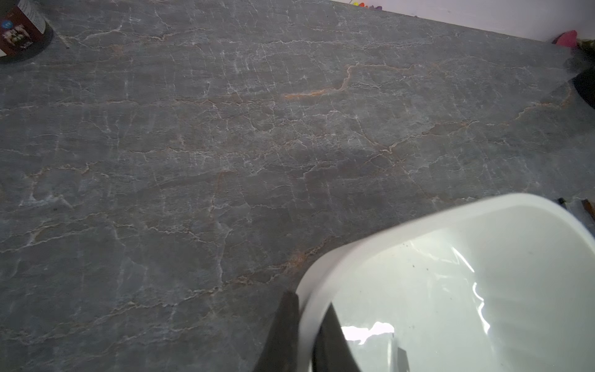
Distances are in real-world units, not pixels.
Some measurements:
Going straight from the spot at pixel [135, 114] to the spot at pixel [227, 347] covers 21.1 centimeters.
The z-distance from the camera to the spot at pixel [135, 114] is 20.3 centimeters.
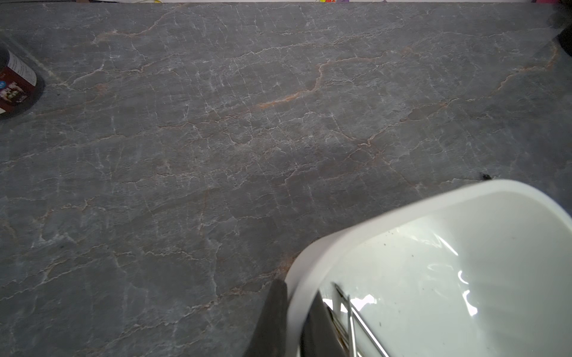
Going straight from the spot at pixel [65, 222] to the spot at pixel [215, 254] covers 13.9 centimeters.
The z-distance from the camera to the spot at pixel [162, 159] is 20.8 centimeters.
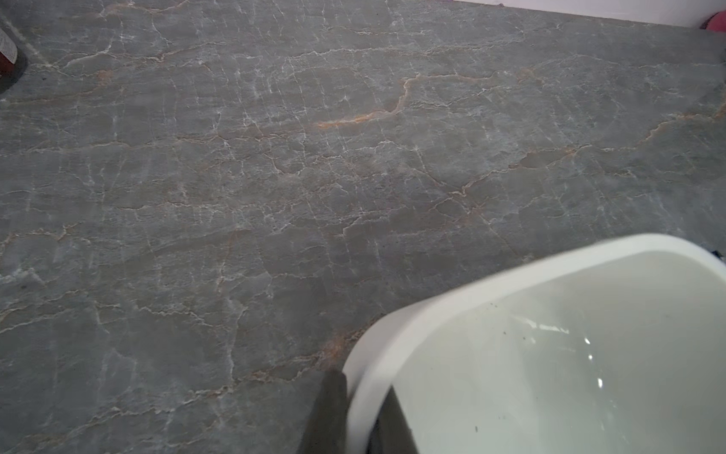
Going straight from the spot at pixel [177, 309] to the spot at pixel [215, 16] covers 27.1 centimeters.
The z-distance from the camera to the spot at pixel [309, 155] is 23.3 centimeters.
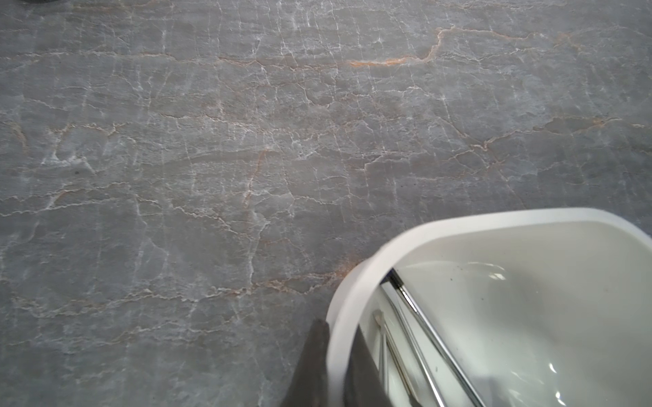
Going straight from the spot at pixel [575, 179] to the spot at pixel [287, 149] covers 24.2 centimeters.
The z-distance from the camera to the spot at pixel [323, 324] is 8.9 centimeters.
